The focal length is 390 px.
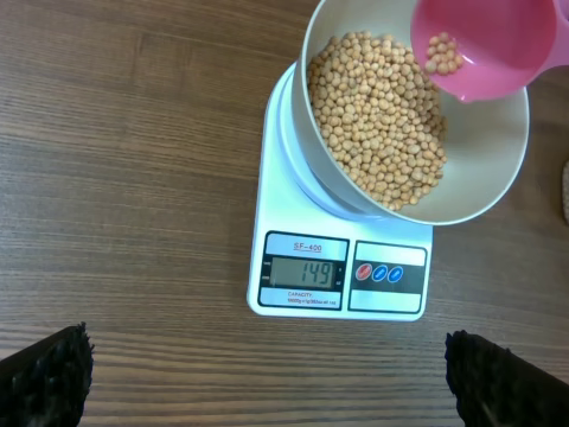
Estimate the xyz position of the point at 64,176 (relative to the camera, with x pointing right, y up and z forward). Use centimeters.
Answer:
(-15.0, 2.6, 26.0)

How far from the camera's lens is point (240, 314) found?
287 mm

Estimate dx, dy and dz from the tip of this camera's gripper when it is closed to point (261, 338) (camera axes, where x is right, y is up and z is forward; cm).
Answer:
(-1.5, -6.0, 19.5)

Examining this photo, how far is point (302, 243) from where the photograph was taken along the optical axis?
287 mm

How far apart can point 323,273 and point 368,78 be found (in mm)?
146

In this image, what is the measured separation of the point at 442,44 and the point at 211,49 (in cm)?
17.4

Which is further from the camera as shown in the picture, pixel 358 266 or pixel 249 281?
pixel 358 266

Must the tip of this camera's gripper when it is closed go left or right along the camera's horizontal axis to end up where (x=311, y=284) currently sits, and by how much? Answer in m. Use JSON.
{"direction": "right", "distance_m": 0.022}

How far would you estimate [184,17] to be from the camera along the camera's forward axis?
0.301 m

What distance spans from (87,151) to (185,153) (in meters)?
0.067

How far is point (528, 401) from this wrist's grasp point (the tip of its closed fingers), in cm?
5.3

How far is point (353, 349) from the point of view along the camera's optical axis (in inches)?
12.33

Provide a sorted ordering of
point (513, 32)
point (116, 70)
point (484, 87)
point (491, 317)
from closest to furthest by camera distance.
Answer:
point (513, 32), point (484, 87), point (116, 70), point (491, 317)

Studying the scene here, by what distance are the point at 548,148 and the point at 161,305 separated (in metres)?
0.417

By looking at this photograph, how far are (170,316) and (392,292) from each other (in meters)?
0.173

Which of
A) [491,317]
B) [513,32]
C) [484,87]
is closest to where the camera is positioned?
[513,32]

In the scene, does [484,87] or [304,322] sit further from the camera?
[304,322]

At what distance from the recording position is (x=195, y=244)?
0.282 meters

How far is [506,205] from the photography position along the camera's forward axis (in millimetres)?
383

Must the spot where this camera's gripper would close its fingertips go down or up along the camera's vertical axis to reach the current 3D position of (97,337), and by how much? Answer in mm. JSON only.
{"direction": "down", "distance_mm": 49}

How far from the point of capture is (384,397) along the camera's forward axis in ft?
1.040

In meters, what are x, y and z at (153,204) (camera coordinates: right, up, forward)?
(-0.095, 0.006, 0.277)

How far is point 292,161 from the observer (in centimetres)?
27.3

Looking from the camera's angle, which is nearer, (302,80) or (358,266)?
(302,80)

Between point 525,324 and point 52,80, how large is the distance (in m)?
0.458

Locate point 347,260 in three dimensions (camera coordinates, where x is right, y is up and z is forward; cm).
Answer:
(4.9, -3.6, 29.8)

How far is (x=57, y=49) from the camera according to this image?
0.268 metres
